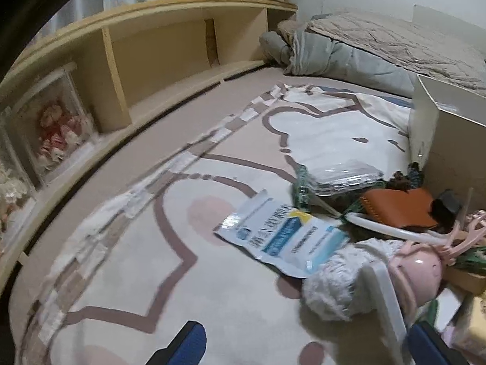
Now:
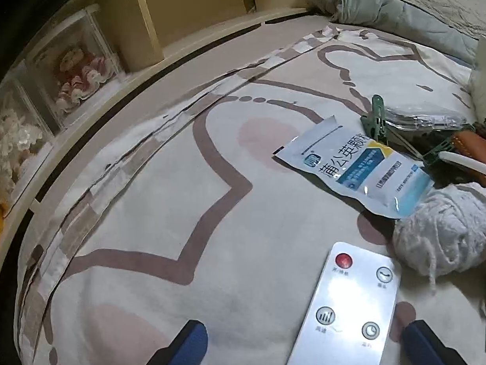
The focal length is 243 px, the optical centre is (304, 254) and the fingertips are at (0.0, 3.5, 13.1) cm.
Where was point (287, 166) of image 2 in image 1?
[223, 241]
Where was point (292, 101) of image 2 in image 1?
[233, 176]
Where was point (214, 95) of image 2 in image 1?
[170, 173]
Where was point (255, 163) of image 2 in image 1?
[199, 239]
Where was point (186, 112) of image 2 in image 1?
[148, 190]
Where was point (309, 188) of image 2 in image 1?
[240, 258]
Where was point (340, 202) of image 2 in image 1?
[264, 267]
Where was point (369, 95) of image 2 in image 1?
[300, 161]
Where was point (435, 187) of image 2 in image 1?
[350, 242]
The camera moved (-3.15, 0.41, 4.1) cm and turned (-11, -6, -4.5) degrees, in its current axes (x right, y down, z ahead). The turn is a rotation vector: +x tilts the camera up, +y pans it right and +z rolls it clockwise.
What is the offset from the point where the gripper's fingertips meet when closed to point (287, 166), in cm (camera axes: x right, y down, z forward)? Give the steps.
Match in image 1: (223, 241)
Lens distortion: too large to triangulate
Depth by eye ≈ 14.6 cm
Right of the camera ≈ -1.1 cm
Down from the camera ≈ -5.6 cm
From the fingertips = (right, down, depth) − fingertips = (-1.1, -5.6, 14.6) − (0.0, 3.5, 13.1) = (-1.1, -9.1, 1.5) cm
Is that point where the fingertips would close? no
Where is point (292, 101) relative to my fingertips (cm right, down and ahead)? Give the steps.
Match in image 1: (233, 176)
Lens distortion: too large to triangulate
Depth by eye ≈ 18.2 cm
Right of the camera ≈ -1.1 cm
Down from the camera ≈ -13.5 cm
From the fingertips = (right, down, depth) − fingertips = (-1.1, -13.5, 18.2) − (0.0, 3.5, 13.1) = (-1.1, -17.0, 5.1) cm
Is that point where the fingertips would close? no
